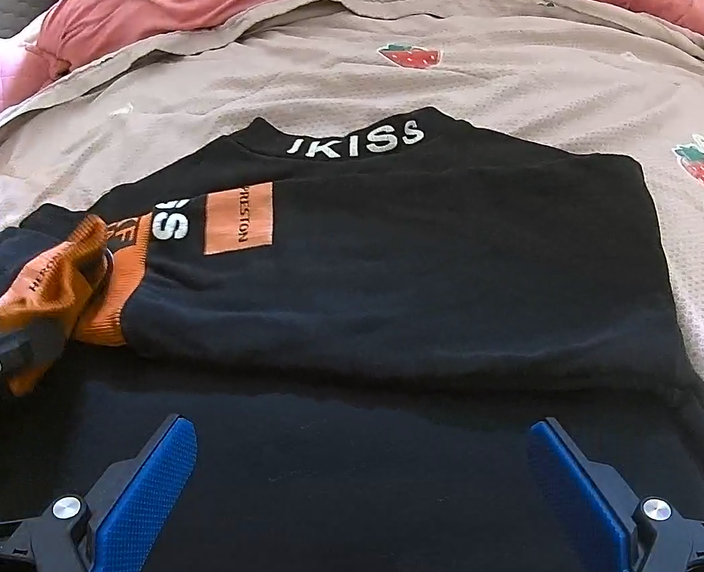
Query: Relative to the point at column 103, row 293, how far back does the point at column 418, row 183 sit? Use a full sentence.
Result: Seen from the camera, the point at column 418, row 183 lies further off than the point at column 103, row 293 by about 37 mm.
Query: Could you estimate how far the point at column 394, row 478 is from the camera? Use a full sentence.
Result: The range from the camera to the point at column 394, row 478 is 146 mm.
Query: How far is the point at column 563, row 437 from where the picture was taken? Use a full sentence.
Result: The point at column 563, row 437 sits 89 mm from the camera.
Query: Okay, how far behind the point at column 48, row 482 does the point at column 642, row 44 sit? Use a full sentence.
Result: The point at column 642, row 44 is farther from the camera than the point at column 48, row 482 by 200 mm.
